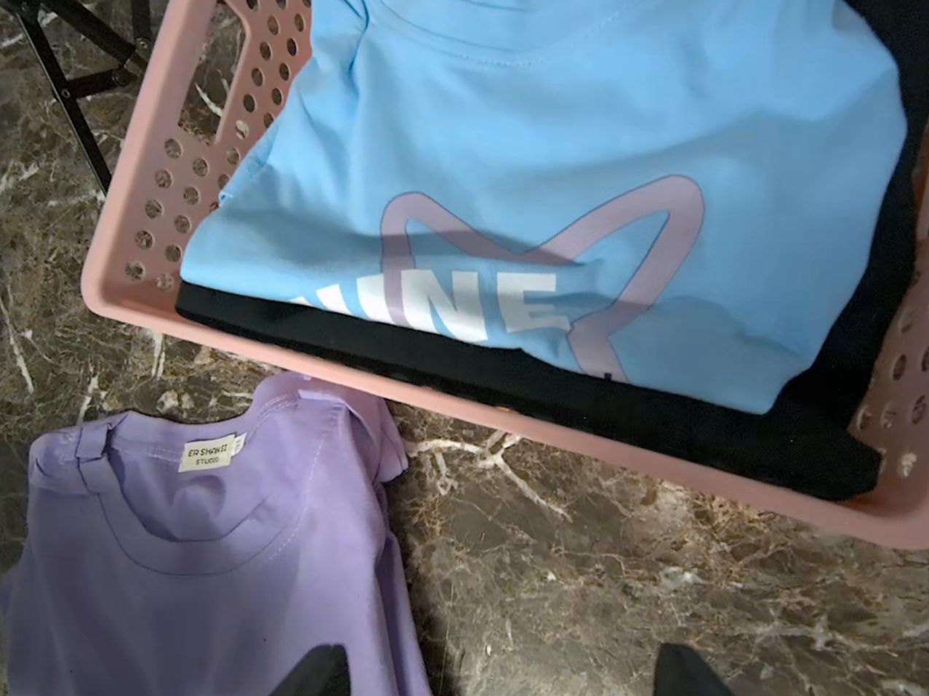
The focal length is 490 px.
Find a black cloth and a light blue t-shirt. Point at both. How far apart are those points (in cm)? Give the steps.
Black cloth: pixel (794, 447), depth ≈ 14.4 cm
Light blue t-shirt: pixel (576, 159), depth ≈ 20.1 cm
Difference in the image plane ≈ 11.7 cm
Depth difference = 20.1 − 14.4 = 5.7 cm
Total distance = √(difference in the image plane² + depth difference²) = √(11.7² + 5.7²) = 13.0 cm
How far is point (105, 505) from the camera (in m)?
0.29
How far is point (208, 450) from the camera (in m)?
0.29
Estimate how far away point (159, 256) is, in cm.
23.3
